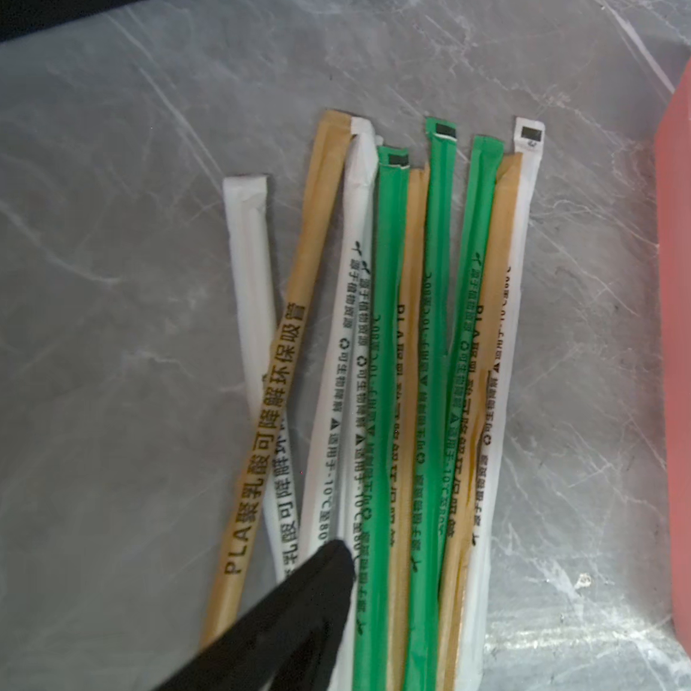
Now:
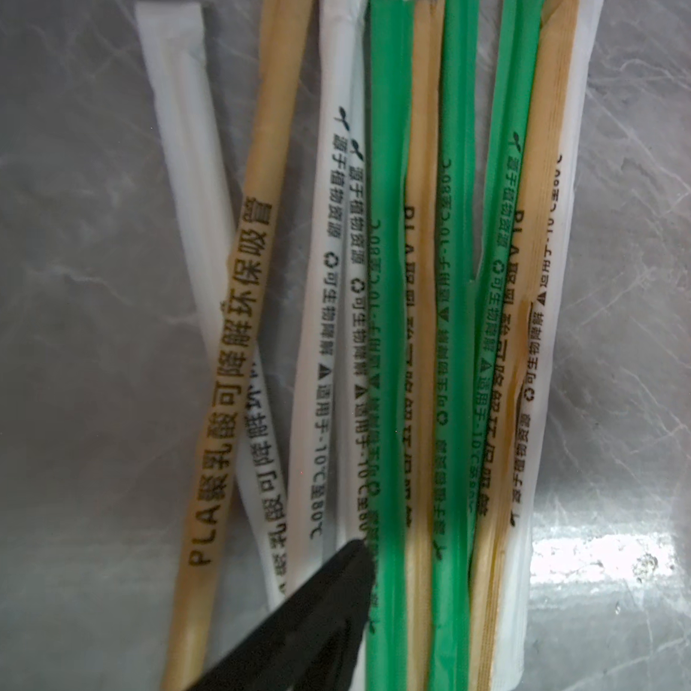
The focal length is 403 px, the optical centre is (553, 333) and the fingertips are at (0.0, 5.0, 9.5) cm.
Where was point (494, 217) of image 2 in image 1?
[462, 310]
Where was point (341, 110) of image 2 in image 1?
[356, 243]
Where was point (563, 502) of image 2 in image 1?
[515, 528]
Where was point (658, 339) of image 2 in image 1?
[587, 396]
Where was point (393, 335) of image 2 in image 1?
[386, 396]
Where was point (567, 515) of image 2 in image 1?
[519, 538]
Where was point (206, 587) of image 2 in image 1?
[235, 592]
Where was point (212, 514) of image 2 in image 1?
[245, 533]
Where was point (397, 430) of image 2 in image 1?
[386, 468]
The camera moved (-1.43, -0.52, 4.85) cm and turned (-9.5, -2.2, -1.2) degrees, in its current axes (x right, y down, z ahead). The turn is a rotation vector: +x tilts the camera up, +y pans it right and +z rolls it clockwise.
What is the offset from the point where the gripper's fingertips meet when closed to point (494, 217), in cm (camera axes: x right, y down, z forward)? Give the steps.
In image 1: (462, 310)
Lens distortion: small, but non-square pixels can throw off triangulation
Depth by eye: about 13.0 cm
Right of the camera: about -1.9 cm
Down from the camera: about -3.5 cm
Offset = (right, down, depth) - fingertips = (-1.9, -3.5, 13.0) - (0.0, 5.0, 9.5) = (-1.9, -8.5, 3.5) cm
Is that point where the fingertips would close? no
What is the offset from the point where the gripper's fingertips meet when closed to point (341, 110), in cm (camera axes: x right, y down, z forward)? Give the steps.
In image 1: (356, 243)
Lens distortion: small, but non-square pixels can throw off triangulation
Depth by eye: about 11.4 cm
Right of the camera: about -6.0 cm
Down from the camera: about -5.9 cm
Offset = (right, down, depth) - fingertips = (-6.0, -5.9, 11.4) - (0.0, 5.0, 9.5) = (-6.0, -10.9, 1.9) cm
Is that point where the fingertips would close? no
